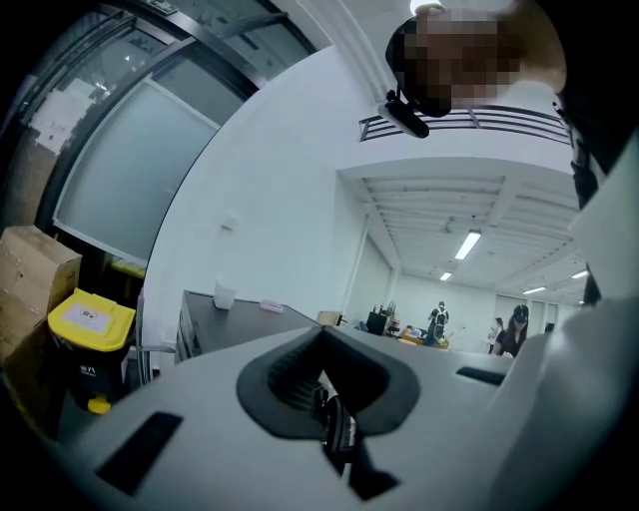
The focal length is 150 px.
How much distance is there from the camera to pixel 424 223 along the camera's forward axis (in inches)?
92.91

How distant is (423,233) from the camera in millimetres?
2690

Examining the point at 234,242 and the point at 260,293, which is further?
the point at 260,293

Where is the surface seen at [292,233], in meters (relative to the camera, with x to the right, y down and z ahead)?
(-0.244, -0.183, 1.281)

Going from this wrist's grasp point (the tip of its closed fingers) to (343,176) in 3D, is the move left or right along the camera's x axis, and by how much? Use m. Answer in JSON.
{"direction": "right", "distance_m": 0.271}

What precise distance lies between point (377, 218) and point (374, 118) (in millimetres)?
1687

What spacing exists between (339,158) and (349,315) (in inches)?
107.75

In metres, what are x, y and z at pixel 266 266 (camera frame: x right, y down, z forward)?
(-0.419, 0.098, 1.126)

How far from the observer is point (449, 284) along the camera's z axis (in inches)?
179.46

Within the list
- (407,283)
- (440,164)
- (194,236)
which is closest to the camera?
(194,236)

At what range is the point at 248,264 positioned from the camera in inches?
39.64

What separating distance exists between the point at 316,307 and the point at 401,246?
3.122 m

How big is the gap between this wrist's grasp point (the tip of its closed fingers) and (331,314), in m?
1.998

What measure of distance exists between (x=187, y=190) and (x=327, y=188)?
1.287 m

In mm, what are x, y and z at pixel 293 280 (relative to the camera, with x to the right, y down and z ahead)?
(-252, 247, 1368)

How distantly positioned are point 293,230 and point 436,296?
594.4 centimetres

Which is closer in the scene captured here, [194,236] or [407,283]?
[194,236]

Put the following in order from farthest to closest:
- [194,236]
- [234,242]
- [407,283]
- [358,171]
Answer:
[407,283], [358,171], [234,242], [194,236]

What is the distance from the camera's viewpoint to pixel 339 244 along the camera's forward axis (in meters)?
1.912

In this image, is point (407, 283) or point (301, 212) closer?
point (301, 212)

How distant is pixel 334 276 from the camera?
6.341 ft

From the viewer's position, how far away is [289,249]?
1279 millimetres

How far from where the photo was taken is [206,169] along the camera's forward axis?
68.0cm

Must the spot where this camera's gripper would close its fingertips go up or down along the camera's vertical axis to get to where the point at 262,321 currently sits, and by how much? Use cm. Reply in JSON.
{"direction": "down", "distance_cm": 19.7}

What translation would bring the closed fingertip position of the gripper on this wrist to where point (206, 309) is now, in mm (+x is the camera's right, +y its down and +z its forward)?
(-392, 134, 312)

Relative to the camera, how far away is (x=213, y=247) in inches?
31.78

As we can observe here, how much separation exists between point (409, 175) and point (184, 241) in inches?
87.34
